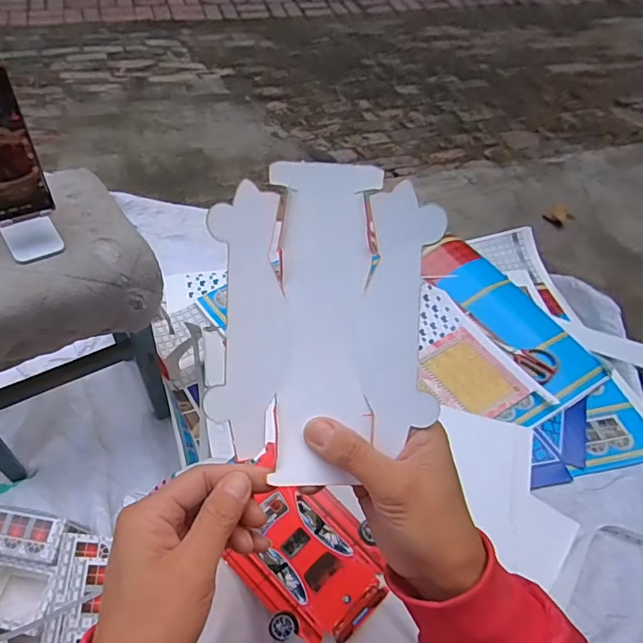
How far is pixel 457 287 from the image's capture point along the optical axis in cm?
124.2

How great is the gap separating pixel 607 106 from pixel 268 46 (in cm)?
140.1

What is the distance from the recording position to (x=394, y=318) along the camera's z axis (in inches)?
11.49

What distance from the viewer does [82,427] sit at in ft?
2.98

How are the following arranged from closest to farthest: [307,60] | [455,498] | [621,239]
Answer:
[455,498], [621,239], [307,60]

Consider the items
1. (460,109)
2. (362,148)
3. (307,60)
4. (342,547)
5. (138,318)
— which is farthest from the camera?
(307,60)

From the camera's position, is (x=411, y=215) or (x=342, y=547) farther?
(x=342, y=547)

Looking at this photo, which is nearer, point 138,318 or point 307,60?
point 138,318

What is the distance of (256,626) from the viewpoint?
0.41 meters

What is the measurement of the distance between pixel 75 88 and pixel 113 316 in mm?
1578

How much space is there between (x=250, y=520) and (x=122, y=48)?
7.954 feet

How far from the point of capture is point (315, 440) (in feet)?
0.91

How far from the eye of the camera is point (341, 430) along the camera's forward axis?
27.4 cm

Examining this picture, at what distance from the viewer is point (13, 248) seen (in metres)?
0.62

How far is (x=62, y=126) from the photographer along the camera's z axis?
162.3cm

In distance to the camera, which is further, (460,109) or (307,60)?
(307,60)

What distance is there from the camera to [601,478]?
3.132ft

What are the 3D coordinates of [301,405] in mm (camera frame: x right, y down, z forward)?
(-13, 50, 286)

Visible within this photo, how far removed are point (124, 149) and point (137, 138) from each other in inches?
2.99

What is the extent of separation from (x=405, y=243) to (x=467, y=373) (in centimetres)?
87.1

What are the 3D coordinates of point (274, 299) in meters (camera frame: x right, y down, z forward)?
(-0.028, -0.011, 0.288)

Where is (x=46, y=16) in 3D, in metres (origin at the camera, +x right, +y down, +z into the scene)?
(-1.243, -1.341, 2.312)

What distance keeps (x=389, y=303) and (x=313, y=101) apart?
5.957ft
